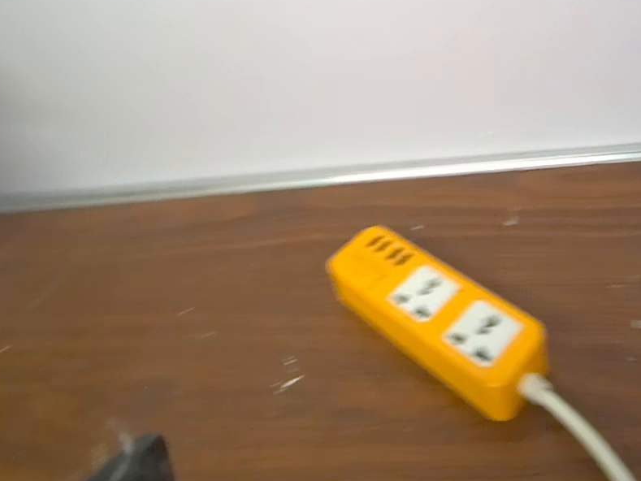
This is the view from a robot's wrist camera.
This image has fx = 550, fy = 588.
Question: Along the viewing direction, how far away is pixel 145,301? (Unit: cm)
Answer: 49.9cm

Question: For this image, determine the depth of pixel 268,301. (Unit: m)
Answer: 0.452m

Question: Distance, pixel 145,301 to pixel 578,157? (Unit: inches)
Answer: 15.3in

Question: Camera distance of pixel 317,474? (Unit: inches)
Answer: 13.3in

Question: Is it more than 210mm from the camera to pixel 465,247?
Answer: yes

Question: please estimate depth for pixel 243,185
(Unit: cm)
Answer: 58.1cm

